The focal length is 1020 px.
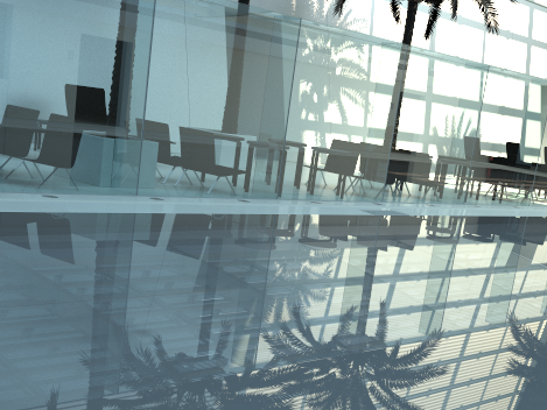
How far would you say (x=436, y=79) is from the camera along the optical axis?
61.0ft

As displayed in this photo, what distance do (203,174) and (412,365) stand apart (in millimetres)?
8182

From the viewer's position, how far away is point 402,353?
701 centimetres

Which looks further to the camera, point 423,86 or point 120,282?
point 423,86

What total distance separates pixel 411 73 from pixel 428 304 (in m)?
9.48

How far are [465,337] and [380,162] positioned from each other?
33.0ft

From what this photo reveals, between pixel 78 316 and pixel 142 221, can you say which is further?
pixel 142 221

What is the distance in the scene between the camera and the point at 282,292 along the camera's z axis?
28.3 ft

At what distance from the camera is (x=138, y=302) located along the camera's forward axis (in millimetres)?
7495

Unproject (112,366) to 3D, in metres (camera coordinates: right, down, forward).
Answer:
(-0.91, 0.91, 5.74)

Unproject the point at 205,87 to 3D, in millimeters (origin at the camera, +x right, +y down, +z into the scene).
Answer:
(-901, -1536, 14312)

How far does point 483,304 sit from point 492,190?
11.8 meters

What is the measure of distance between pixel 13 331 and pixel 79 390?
117cm

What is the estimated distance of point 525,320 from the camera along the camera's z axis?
350 inches

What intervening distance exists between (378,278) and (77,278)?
326cm

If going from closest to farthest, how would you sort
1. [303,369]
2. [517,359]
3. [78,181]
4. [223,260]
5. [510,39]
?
[303,369], [517,359], [223,260], [78,181], [510,39]

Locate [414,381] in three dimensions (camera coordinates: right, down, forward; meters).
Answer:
(0.89, 1.10, 6.29)

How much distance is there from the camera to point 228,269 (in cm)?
939

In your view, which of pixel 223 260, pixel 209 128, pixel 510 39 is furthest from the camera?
pixel 510 39

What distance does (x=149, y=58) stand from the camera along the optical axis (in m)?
13.5

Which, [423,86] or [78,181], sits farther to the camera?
[423,86]

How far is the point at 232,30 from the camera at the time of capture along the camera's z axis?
14526 millimetres

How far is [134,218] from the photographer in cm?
1188
